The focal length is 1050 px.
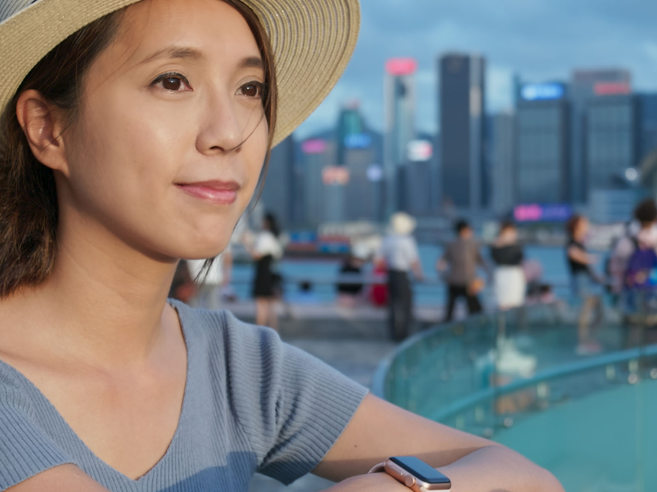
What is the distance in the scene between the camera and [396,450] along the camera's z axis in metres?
1.55

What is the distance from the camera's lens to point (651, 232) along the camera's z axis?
9598mm

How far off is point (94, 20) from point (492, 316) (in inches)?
208

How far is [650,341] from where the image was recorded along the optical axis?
8001 millimetres

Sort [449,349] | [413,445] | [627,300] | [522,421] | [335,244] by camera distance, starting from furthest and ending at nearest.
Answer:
[335,244] > [627,300] > [449,349] > [522,421] > [413,445]

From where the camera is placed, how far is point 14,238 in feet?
4.52

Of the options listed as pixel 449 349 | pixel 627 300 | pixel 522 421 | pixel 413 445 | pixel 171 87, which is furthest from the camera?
pixel 627 300

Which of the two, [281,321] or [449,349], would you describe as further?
[281,321]

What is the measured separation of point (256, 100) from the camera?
4.66 feet

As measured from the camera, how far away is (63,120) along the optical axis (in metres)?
1.33

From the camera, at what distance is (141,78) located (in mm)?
1251

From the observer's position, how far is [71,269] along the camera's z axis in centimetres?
134

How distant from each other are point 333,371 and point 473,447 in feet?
0.80

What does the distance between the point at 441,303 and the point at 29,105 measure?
16.1 metres

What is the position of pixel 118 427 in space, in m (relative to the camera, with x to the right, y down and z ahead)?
(-0.25, 0.22, 1.28)

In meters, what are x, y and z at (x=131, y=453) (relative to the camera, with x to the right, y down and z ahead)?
(-0.24, 0.25, 1.27)

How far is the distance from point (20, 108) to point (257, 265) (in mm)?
11443

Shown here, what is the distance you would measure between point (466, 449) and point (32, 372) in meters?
0.62

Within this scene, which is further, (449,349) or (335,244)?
(335,244)

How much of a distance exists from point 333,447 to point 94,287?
43 cm

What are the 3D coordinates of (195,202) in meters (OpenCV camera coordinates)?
(-0.16, -0.05, 1.27)

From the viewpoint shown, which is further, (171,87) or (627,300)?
(627,300)

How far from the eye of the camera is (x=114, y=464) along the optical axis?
125 centimetres
